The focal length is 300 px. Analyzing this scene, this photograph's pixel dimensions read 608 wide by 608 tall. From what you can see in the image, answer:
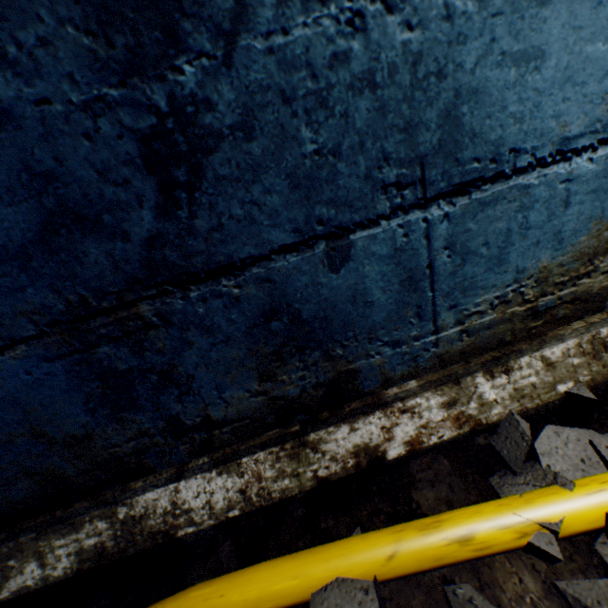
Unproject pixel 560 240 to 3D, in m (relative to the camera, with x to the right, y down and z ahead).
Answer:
(0.57, -0.14, 0.68)

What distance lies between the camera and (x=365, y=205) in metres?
0.57

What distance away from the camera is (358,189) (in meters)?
0.55

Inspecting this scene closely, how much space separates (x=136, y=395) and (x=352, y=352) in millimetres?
495

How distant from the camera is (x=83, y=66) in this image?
41 cm

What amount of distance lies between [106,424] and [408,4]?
3.15 ft

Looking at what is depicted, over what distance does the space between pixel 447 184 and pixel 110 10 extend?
58 cm

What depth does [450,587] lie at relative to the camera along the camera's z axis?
0.54 metres

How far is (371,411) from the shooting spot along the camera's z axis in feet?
2.60

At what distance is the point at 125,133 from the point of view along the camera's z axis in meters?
0.45

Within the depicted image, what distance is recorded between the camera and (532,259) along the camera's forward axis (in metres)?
0.69

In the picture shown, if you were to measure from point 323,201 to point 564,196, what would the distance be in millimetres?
514

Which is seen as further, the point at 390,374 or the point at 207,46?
the point at 390,374

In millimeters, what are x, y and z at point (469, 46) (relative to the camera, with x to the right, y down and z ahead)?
(262, -408, 481)

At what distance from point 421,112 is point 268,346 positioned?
524 mm

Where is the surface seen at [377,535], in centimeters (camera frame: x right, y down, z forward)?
(15, 48, 63)

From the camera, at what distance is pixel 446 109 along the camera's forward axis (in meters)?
0.52

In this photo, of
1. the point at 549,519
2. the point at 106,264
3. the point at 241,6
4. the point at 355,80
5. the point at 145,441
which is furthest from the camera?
the point at 145,441

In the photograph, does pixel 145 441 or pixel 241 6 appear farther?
pixel 145 441

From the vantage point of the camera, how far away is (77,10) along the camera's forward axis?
1.27 ft

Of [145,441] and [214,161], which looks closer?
[214,161]

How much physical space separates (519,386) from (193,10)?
1009mm

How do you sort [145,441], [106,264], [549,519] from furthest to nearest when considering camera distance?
[145,441] → [549,519] → [106,264]
